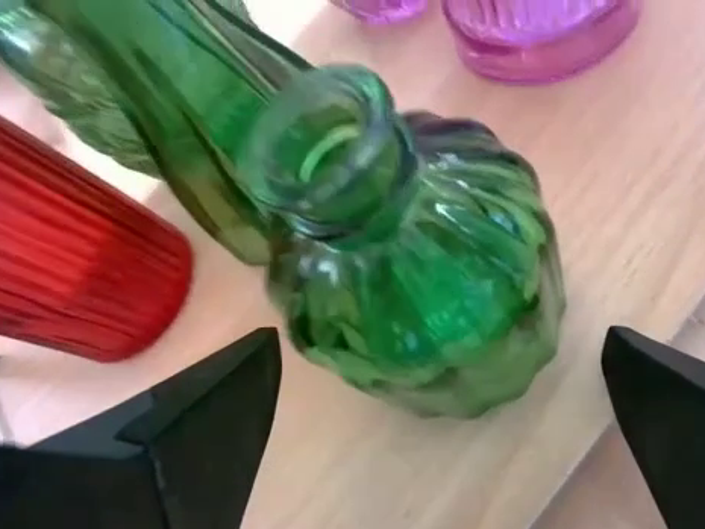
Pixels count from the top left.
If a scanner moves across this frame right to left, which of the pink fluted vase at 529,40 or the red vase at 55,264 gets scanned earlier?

The pink fluted vase

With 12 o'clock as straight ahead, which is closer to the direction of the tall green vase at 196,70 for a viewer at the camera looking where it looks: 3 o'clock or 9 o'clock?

9 o'clock

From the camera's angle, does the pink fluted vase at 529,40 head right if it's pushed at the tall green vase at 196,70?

No

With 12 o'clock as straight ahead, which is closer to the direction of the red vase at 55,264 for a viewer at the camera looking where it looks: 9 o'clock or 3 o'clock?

9 o'clock

